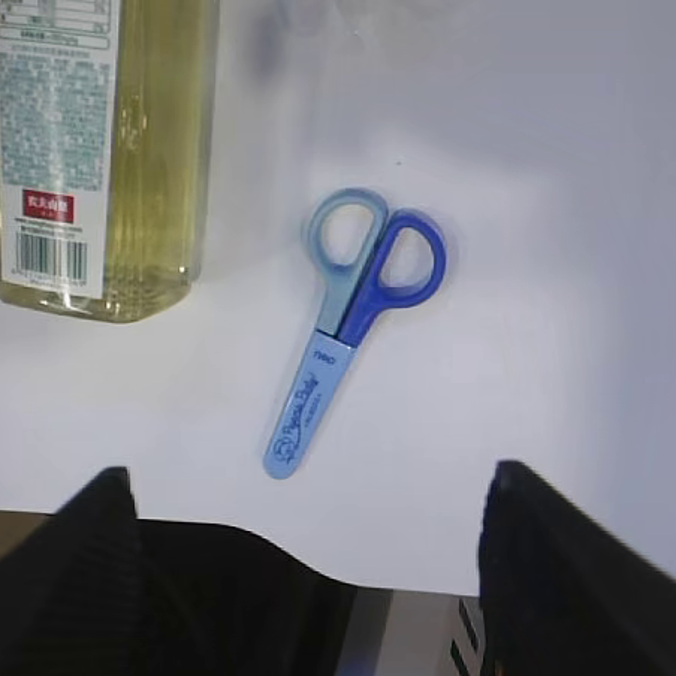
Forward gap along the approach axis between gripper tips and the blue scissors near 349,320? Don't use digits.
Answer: Six inches.
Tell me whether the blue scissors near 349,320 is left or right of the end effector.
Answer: Right.
